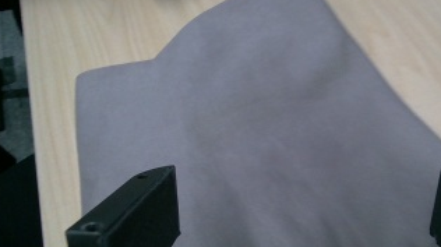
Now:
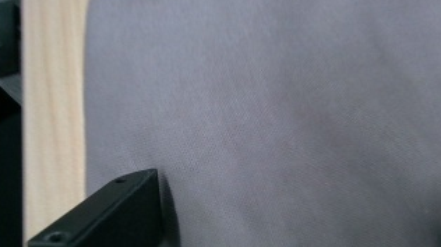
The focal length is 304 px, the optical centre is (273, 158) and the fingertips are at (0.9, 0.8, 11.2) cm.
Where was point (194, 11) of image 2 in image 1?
[146, 79]
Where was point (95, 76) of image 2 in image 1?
[83, 126]
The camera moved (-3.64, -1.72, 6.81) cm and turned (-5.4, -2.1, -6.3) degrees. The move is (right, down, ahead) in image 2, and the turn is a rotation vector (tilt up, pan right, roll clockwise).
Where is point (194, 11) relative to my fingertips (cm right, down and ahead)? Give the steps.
Same point in image 1: (146, 79)
Lens distortion: small
Without the rotation = (146, 79) rotated by (5.4, 2.1, 6.3) degrees = (166, 36)
Parallax in x = 166 - 194 = -28 px
Pixels from centre = 166 - 273 = -107 px
Depth = (focal length × move right - pixels from centre × move ahead) / parallax = (304 × (-3.64) - (-107) × 6.81) / (-28) = (-1106.56 - (-728.67)) / (-28) = -377.89 / (-28) = 13.5 cm
Right of the camera = (x - centre x) × depth / focal length = (194 - 273) × 13.5 / 304 = -3.5 cm
Down from the camera = (y - centre y) × depth / focal length = (11 - 158) × 13.5 / 304 = -6.5 cm
From the fingertips = (right, down, depth) - fingertips = (-3.5, -6.5, 13.5) - (0.9, 0.8, 11.2) = (-4.4, -7.3, 2.3) cm
Would closing now pinch that exact spot? no
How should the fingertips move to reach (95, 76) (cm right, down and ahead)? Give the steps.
Same point in image 1: (83, 126)
Lens distortion: small
Without the rotation = (83, 126) rotated by (5.4, 2.1, 6.3) degrees = (101, 78)
Parallax in x = 101 - 95 = 6 px, too small to triangulate
Depth by eye ≈ 13.2 cm
Right of the camera = (x - centre x) × depth / focal length = (95 - 273) × 13.2 / 304 = -7.7 cm
Down from the camera = (y - centre y) × depth / focal length = (76 - 158) × 13.2 / 304 = -3.6 cm
From the fingertips = (right, down, depth) - fingertips = (-7.7, -3.6, 13.2) - (0.9, 0.8, 11.2) = (-8.6, -4.4, 2.0) cm
Would closing now pinch that exact spot? no
